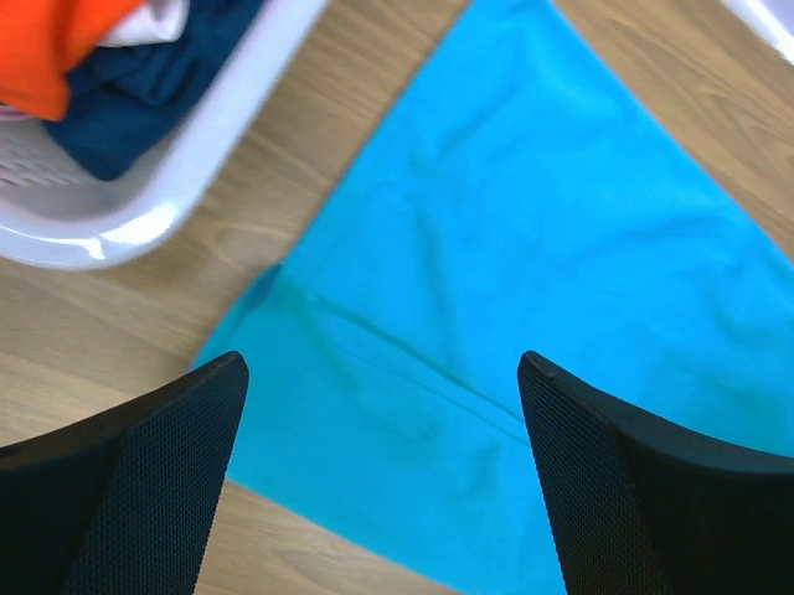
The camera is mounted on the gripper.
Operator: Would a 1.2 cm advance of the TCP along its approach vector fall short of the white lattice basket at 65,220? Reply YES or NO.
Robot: YES
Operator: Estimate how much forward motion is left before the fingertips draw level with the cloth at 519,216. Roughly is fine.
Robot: About 15 cm along the axis.
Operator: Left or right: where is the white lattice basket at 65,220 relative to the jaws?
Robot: Left.
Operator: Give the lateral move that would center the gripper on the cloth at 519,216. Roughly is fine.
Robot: About 8 cm right, I think.
